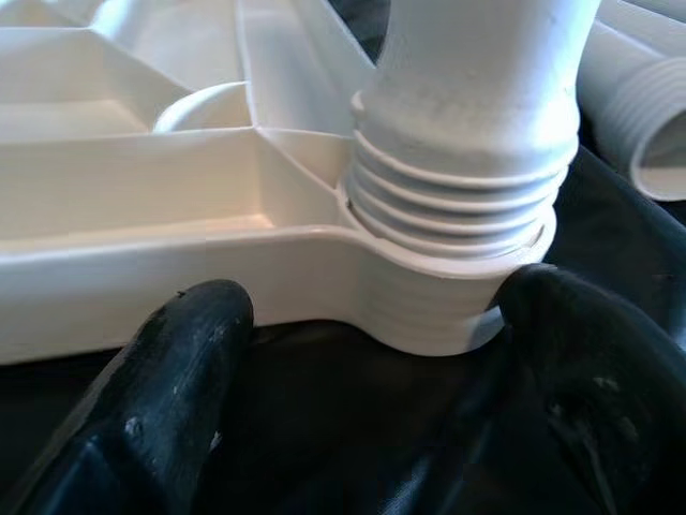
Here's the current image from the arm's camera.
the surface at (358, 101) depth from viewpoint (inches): 3.5
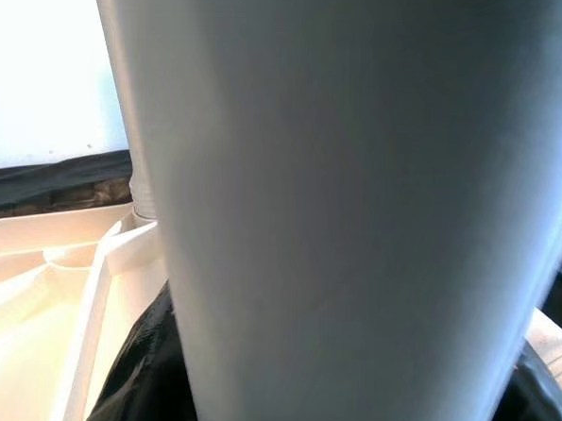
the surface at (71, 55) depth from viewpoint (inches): 15.3
